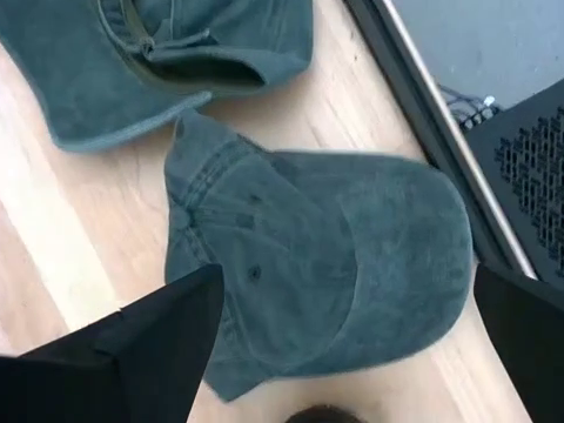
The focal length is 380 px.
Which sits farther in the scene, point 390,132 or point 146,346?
point 390,132

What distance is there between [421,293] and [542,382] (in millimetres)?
147

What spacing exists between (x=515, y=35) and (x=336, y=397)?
3.929ft

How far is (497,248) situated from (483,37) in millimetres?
1063

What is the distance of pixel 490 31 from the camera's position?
1.054m

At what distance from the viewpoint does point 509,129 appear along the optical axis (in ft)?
1.654

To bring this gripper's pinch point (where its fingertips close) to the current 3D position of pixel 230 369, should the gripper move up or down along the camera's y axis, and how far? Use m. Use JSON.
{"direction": "down", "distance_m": 0.085}

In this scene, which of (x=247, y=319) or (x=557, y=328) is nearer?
(x=557, y=328)

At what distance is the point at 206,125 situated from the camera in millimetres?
227

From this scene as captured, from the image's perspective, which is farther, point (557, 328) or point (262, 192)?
point (262, 192)

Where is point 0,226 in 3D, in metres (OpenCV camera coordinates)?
(-0.214, 0.011, 0.302)

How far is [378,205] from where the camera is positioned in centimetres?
23.2

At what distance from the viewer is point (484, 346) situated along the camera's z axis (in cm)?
25.8

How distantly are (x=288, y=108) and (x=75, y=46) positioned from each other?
0.517 feet

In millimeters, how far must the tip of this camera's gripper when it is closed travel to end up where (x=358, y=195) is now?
133

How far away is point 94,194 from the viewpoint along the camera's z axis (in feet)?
0.961

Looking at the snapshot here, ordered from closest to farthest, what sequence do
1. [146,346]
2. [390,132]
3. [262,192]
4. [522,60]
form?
[146,346] < [262,192] < [390,132] < [522,60]

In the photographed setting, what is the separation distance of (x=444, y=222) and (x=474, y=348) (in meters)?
0.102

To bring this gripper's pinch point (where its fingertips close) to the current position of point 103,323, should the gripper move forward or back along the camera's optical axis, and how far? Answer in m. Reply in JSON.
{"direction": "back", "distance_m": 0.036}

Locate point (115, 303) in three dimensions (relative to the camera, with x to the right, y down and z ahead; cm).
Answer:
(-12.4, 6.9, 29.1)

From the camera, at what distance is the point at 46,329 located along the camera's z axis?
298mm

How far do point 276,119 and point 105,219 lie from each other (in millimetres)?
148

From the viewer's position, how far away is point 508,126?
0.504m

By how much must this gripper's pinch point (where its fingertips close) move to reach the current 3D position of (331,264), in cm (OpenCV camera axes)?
(1.1, 1.2, 11.3)

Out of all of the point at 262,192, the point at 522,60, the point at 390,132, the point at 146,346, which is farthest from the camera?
the point at 522,60

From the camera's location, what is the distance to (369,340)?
0.230 meters

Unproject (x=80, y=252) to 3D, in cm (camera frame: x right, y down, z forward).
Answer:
(-15.1, 3.1, 29.5)
